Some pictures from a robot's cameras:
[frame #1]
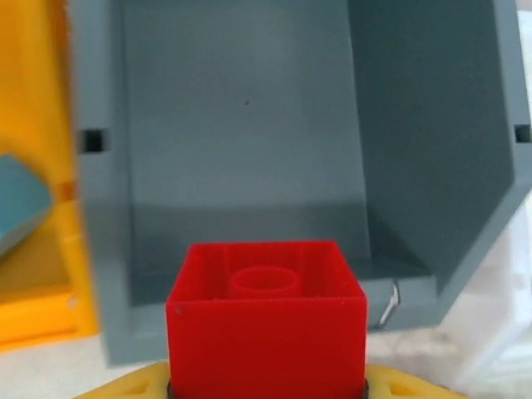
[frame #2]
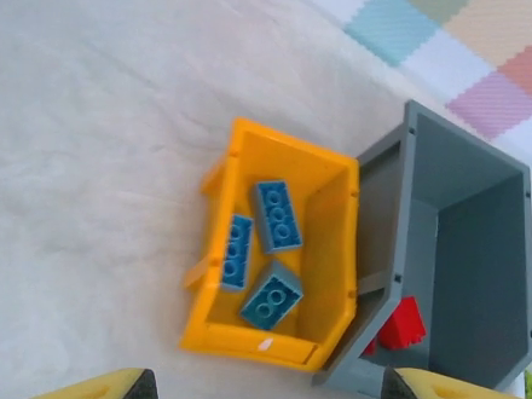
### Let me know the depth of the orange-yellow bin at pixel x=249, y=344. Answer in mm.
About 358 mm from the camera.

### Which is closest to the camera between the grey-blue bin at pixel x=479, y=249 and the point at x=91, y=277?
Looks like the point at x=91, y=277.

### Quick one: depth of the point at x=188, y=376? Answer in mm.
It's roughly 368 mm from the lens.

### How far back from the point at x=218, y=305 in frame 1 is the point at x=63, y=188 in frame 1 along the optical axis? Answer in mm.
It's 87 mm deeper.

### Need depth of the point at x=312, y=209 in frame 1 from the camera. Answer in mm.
262 mm or so.

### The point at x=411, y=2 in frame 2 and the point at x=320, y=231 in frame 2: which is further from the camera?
The point at x=411, y=2 in frame 2 is further.

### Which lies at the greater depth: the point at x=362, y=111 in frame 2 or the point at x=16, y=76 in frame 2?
It's the point at x=362, y=111 in frame 2.

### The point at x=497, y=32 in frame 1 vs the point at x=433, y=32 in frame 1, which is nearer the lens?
It looks like the point at x=497, y=32 in frame 1 is nearer.

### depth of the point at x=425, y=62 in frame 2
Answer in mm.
About 599 mm.

